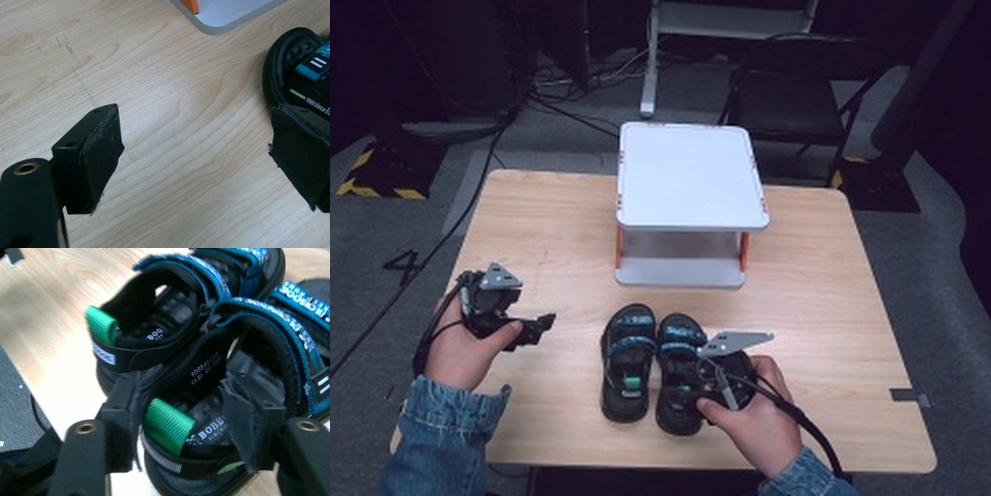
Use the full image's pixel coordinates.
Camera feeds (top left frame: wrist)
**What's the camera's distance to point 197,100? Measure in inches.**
8.6 inches

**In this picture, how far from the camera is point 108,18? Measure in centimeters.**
26.7 centimeters

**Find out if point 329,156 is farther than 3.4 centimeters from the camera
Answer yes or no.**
yes

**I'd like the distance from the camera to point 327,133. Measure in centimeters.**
7.2 centimeters

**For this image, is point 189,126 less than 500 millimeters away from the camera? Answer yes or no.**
yes

